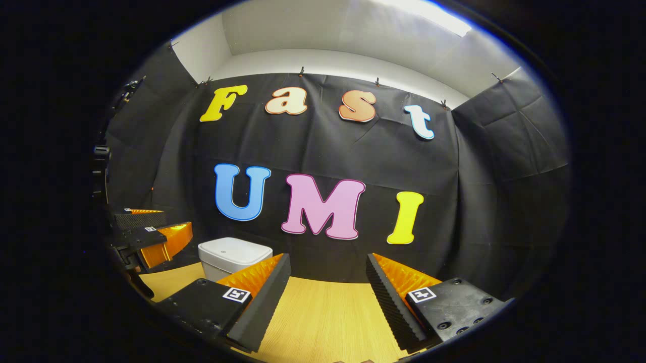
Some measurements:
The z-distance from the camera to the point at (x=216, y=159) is 0.666 m.
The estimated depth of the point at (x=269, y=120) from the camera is 0.741 m.
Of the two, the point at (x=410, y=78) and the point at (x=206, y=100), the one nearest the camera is the point at (x=206, y=100).
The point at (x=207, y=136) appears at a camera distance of 0.669 m.
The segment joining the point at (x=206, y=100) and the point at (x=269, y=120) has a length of 0.571 m.
